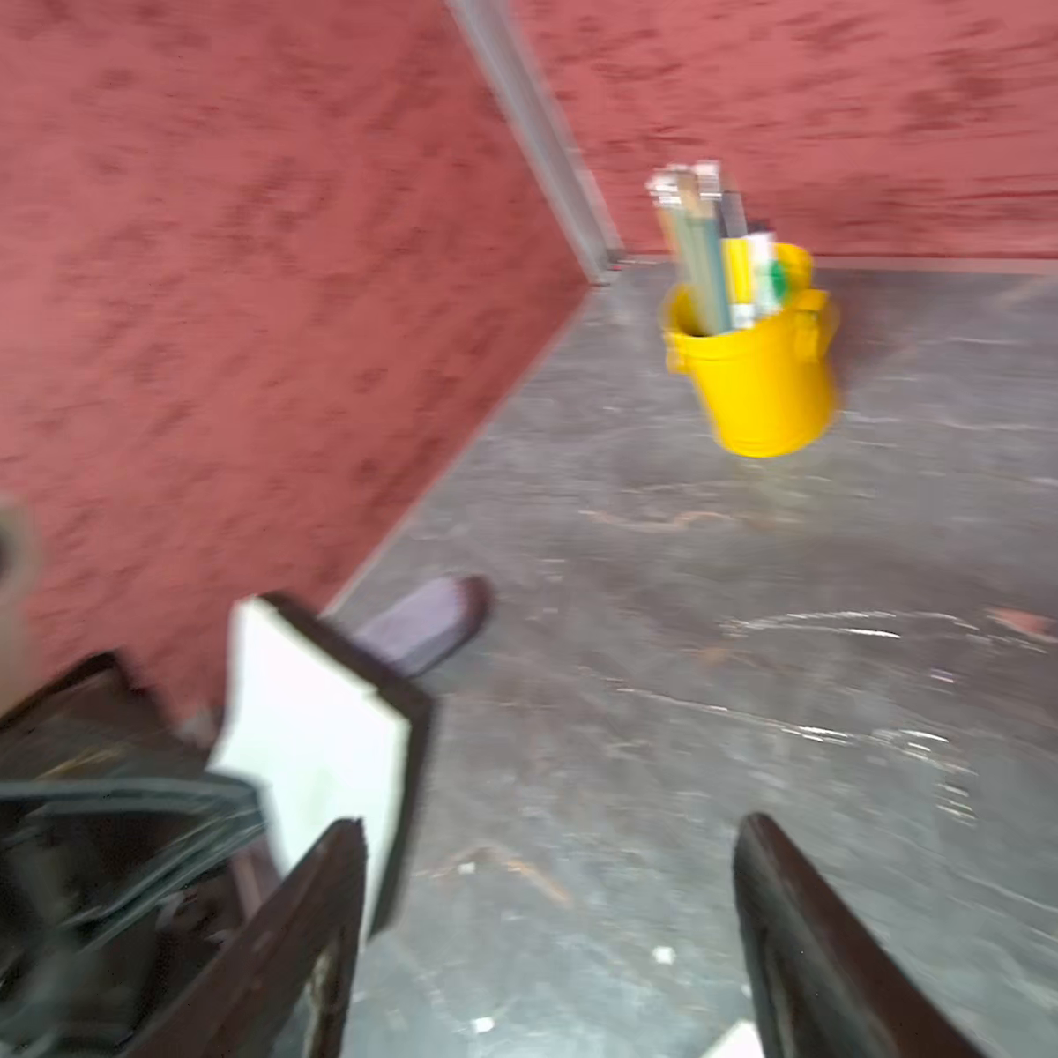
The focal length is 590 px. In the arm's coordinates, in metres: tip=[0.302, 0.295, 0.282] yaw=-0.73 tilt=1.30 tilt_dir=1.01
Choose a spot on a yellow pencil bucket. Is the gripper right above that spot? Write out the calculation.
Yellow pencil bucket: at (758, 372)
Spot straight below the gripper: (864, 1049)
Error right in the image ≈ 0.063 m, ignoring height (the point only appears left of the landing spot because of the viewpoint)
Error up in the image ≈ 0.322 m
Image right, in the arm's axes = (cos(yaw), sin(yaw)) = (cos(-0.73), sin(-0.73)) = (0.745, -0.667)
Image up, in the arm's axes = (-sin(yaw), cos(yaw)) = (0.667, 0.745)
Move = error right × image right + error up × image up = 0.063 × (0.745, -0.667) + 0.322 × (0.667, 0.745) = (0.262, 0.198) m
Target = tip + move = (0.302, 0.295) + (0.262, 0.198) = (0.564, 0.493) m
Length of the move = √(0.262² + 0.198²) = 0.328 m
Lined up (within 0.02 m)? 0.328 ≥ 0.02, so no
